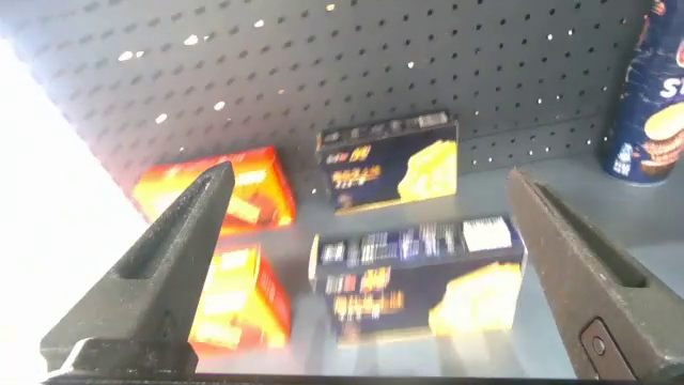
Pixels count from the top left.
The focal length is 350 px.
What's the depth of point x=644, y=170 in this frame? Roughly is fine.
39 centimetres, roughly.
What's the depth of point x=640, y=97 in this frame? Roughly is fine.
35 centimetres, roughly.
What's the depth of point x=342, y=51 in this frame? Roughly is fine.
38 centimetres, roughly.
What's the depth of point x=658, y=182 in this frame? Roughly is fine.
40 centimetres, roughly.
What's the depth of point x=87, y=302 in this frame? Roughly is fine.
6 centimetres, roughly.
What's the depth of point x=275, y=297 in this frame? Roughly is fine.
32 centimetres, roughly.
